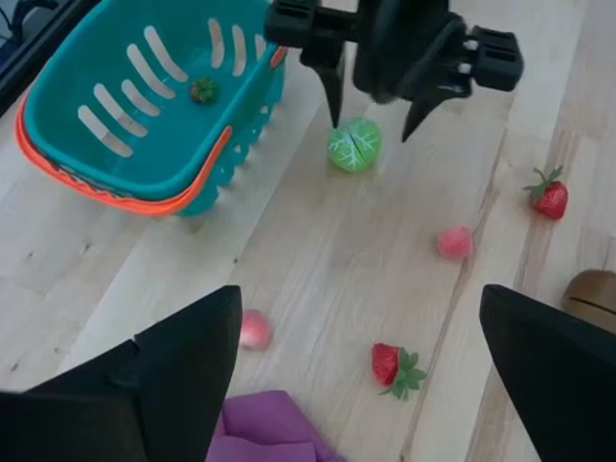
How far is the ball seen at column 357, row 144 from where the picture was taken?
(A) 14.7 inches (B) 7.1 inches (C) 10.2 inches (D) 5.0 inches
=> A
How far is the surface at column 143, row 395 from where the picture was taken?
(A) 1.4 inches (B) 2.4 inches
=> B
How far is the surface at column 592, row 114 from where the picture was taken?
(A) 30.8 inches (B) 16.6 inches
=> B
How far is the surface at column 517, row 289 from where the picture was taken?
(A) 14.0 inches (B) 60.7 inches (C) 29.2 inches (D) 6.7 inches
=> A
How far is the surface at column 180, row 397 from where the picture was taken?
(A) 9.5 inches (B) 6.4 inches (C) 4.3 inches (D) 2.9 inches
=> D
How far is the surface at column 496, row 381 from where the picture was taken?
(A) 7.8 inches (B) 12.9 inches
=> B
